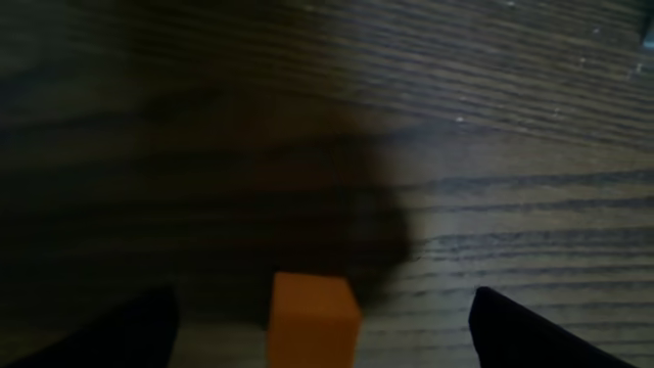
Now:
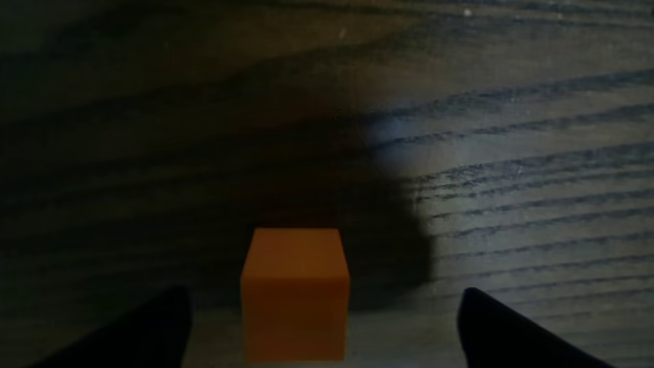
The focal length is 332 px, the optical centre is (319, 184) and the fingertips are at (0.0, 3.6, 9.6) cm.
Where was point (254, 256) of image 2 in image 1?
[280, 293]
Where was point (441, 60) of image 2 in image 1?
[438, 152]
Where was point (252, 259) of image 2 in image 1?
[279, 295]
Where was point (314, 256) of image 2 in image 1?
[330, 297]
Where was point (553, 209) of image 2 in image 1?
[523, 276]
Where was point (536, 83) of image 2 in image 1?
[509, 175]
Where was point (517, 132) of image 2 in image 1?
[494, 211]
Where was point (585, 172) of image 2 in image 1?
[544, 248]
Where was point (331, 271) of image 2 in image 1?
[345, 312]
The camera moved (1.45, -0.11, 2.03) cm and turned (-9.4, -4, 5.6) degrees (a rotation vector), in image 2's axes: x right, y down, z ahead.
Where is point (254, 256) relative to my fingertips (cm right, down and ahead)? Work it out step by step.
Same point in image 1: (280, 293)
Lens distortion: small
Corrected for the turn = (280, 293) rotated by (9.4, 4, -5.6) degrees = (312, 237)
Shift in x = 312 - 254 = 58 px
Pixels from centre = 312 - 319 = -7 px
Depth = (focal length · move right - pixels from centre · move ahead) / shift = (332 · 1.45 - (-7) · 2.03) / 58 = (481.4 - (-14.21)) / 58 = 495.61 / 58 = 8.5 cm
Right of the camera = (x - centre x) · depth / focal length = (254 - 319) · 8.5 / 332 = -1.7 cm
Down from the camera = (y - centre y) · depth / focal length = (256 - 184) · 8.5 / 332 = 1.8 cm
Offset = (right, down, depth) - fingertips = (-1.7, 1.8, 8.5) - (0.0, 3.6, 9.6) = (-1.7, -1.8, -1.1) cm
Is that point where the fingertips would close? no
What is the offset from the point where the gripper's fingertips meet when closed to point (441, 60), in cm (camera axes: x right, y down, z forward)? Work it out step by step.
Same point in image 1: (438, 152)
Lens distortion: small
Corrected for the turn = (438, 152) rotated by (9.4, 4, -5.6) degrees = (463, 80)
Shift in x = 463 - 441 = 22 px
Pixels from centre = 463 - 319 = 144 px
Depth = (focal length · move right - pixels from centre · move ahead) / shift = (332 · 1.45 - 144 · 2.03) / 22 = (481.4 - 292.32) / 22 = 189.08 / 22 = 8.6 cm
Right of the camera = (x - centre x) · depth / focal length = (441 - 319) · 8.6 / 332 = 3.2 cm
Down from the camera = (y - centre y) · depth / focal length = (60 - 184) · 8.6 / 332 = -3.2 cm
Offset = (right, down, depth) - fingertips = (3.2, -3.2, 8.6) - (0.0, 3.6, 9.6) = (3.2, -6.8, -1.0) cm
Is that point where the fingertips would close? no
